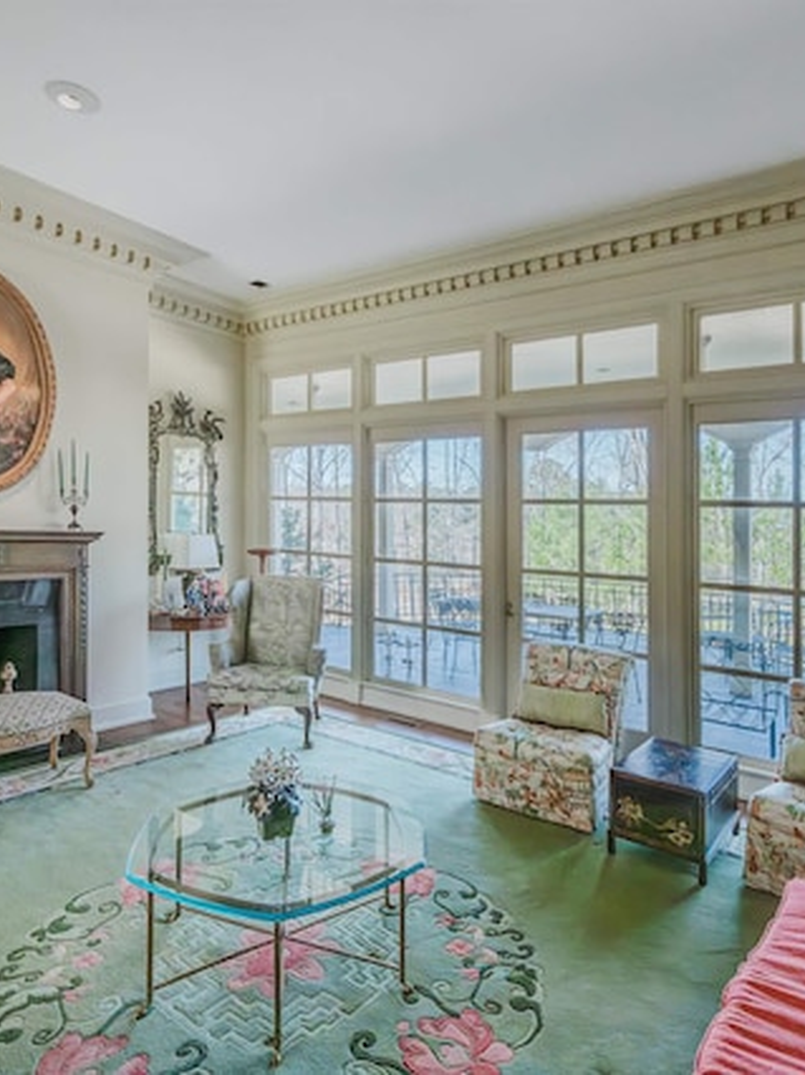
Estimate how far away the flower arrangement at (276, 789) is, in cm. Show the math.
Opposite edges: (262, 751), (262, 820)
Real span ≈ 22.7 cm
Span in pixels = 820 - 751 = 69 px
Focal length ≈ 710 px
Depth = focal length * real span / span in pixels = 710 * 22.7 / 69 = 233.6 cm
